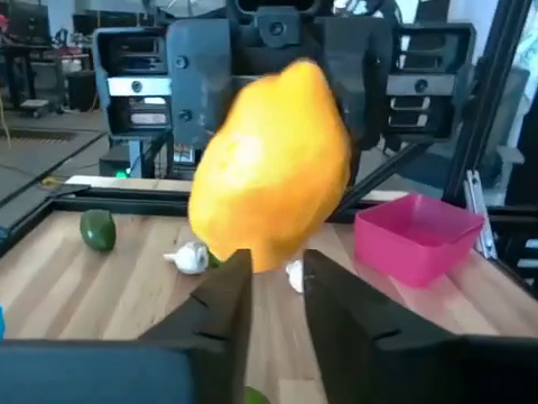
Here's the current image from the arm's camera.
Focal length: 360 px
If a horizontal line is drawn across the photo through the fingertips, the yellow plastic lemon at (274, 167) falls above it.
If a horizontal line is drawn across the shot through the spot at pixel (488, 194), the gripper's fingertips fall below it.
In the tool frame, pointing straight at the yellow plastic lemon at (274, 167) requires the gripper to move up.
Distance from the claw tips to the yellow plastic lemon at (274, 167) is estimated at 3.3 cm.
